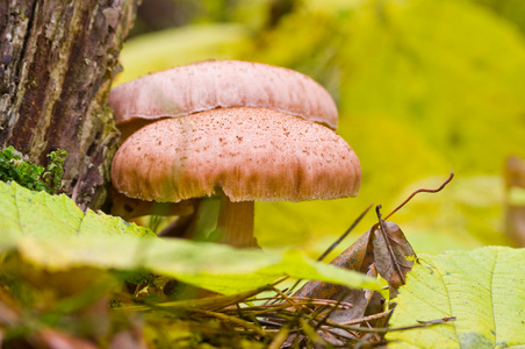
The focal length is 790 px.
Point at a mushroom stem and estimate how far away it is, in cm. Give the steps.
Location: (236, 222)
Edge pixels: (225, 196), (242, 247)
Size in the image = sqrt((242 - 225)^2 + (247 - 196)^2) = 54 px
Actual size: about 1.8 cm
Depth = focal length * actual size / size in the image = 790 * 1.8 / 54 = 26.3 cm
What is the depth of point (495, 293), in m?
0.217
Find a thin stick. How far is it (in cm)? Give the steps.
Location: (336, 243)
Edge pixels: (287, 293), (373, 203)
Size in the image = sqrt((373 - 287)^2 + (293 - 203)^2) = 124 px
Actual size: about 3.7 cm
Depth = focal length * actual size / size in the image = 790 * 3.7 / 124 = 23.6 cm
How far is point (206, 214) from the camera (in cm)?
28.1
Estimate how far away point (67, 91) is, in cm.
25.3
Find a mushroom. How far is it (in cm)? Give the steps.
Location: (237, 163)
Edge pixels: (114, 163), (358, 163)
Size in the image = 358 - 114 = 244 px
Actual size: about 7.3 cm
Depth = focal length * actual size / size in the image = 790 * 7.3 / 244 = 23.6 cm
